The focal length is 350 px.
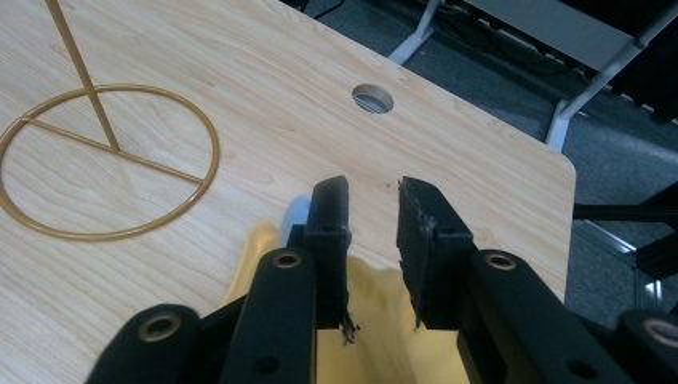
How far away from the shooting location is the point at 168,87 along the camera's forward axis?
338mm

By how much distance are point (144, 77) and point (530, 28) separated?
5.160 feet

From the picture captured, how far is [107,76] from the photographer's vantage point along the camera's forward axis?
328mm

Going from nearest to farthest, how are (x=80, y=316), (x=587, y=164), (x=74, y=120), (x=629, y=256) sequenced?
(x=80, y=316) < (x=74, y=120) < (x=629, y=256) < (x=587, y=164)

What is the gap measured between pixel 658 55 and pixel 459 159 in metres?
1.791

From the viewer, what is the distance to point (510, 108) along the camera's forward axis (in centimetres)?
156.8

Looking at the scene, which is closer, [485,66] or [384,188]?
[384,188]

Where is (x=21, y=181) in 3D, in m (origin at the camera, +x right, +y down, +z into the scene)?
(-0.234, -0.007, 0.255)

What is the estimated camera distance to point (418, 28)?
1.653 meters

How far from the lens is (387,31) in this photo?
1.675m

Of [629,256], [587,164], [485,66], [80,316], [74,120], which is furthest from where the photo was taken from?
[485,66]

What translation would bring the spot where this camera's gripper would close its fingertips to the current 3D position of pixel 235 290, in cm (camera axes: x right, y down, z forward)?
(-8.0, 6.2, 13.0)

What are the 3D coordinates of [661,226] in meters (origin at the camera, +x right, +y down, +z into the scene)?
(1.196, 0.129, 1.279)

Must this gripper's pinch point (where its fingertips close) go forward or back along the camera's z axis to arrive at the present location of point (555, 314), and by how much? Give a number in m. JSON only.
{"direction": "back", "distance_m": 0.057}

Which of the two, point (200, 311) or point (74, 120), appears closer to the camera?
point (200, 311)

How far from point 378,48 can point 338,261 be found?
1646 mm

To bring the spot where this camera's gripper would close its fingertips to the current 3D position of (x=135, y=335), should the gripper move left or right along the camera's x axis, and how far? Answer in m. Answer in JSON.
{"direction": "left", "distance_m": 0.040}

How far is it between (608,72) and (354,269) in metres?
1.607

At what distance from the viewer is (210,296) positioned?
0.242 m

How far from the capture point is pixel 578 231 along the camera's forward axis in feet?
3.938

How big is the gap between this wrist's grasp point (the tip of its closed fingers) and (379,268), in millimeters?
182

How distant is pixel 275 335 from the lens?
51mm

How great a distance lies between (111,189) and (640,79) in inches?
84.88

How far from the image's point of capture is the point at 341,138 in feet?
1.162

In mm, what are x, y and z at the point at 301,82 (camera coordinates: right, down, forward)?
(-41, -121, 387)

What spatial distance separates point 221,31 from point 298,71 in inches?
4.09

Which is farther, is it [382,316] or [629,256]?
[629,256]
